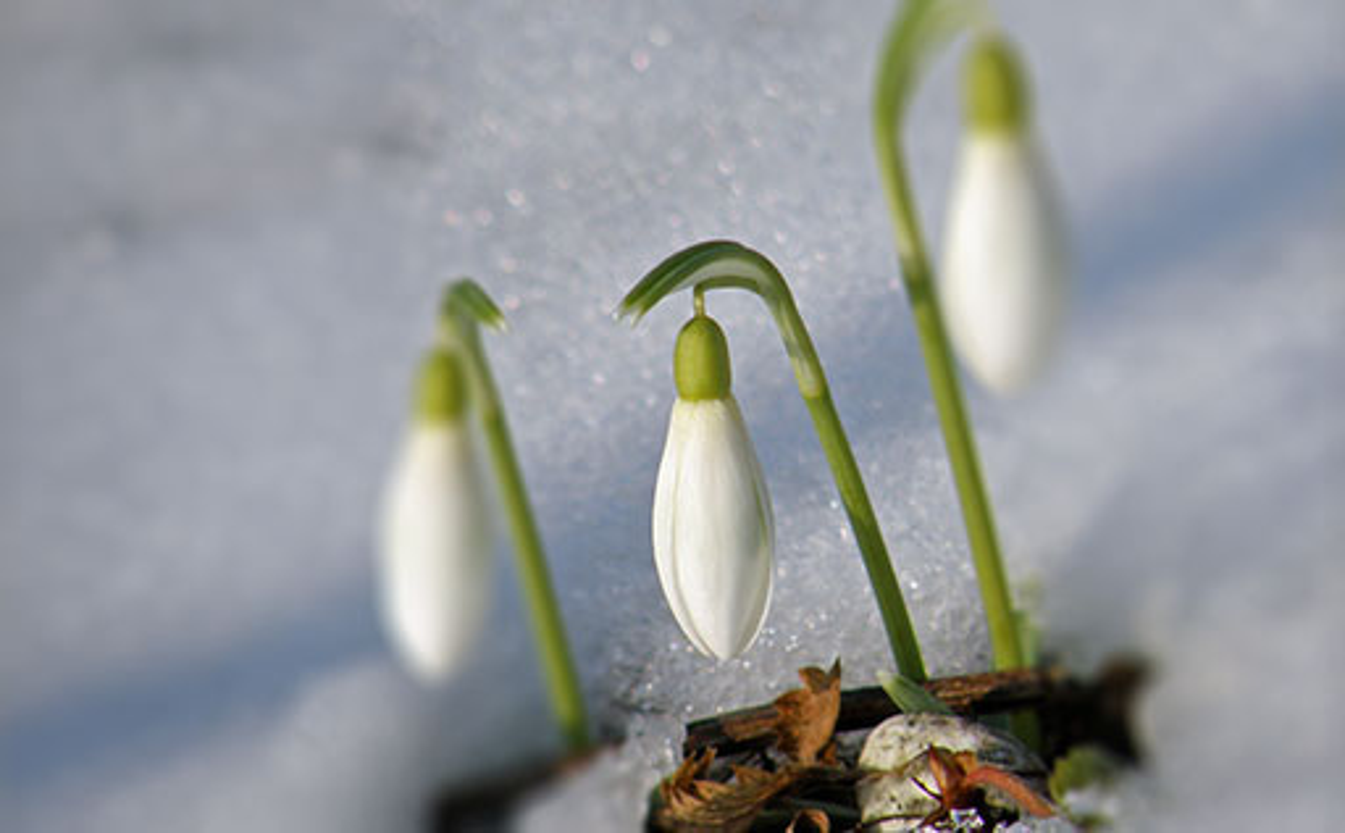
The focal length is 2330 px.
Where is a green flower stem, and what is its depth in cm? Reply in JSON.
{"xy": [516, 508], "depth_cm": 23.7}
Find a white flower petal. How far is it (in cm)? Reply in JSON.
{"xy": [434, 550], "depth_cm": 19.0}
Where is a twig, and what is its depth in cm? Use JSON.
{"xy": [968, 702], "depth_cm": 21.6}
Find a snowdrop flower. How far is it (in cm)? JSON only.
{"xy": [1002, 232], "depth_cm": 17.3}
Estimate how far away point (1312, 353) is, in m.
0.256
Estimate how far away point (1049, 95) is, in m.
0.297
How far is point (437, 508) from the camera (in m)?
0.190
